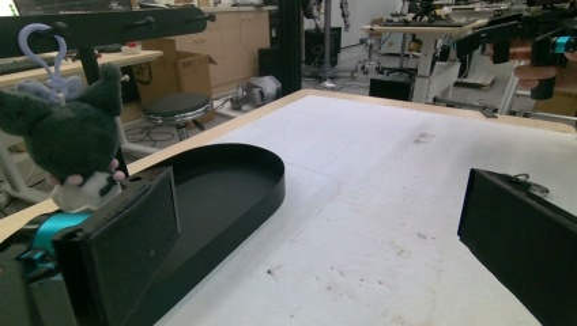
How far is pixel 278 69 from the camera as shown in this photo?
3.338 metres

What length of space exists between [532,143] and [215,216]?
1.587 feet

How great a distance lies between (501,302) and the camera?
214 mm

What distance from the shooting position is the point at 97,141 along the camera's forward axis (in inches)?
8.86

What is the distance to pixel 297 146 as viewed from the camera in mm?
463

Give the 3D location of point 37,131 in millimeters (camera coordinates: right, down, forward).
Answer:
(-176, -22, 205)

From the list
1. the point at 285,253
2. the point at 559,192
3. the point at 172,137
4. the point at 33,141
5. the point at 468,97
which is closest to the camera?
the point at 33,141

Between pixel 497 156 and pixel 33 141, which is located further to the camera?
pixel 497 156

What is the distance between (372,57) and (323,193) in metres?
4.460

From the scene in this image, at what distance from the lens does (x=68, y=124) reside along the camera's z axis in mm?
212

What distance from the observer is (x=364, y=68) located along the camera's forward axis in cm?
391.9

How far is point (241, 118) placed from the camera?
2.095 ft

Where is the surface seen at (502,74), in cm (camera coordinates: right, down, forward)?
(239.2, -99.4, 327.3)

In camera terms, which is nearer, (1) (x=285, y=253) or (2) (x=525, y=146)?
(1) (x=285, y=253)

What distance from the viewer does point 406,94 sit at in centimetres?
210.0

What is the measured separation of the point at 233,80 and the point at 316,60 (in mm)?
1178

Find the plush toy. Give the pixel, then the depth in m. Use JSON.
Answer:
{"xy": [64, 139], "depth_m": 0.210}

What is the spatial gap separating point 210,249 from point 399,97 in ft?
7.064
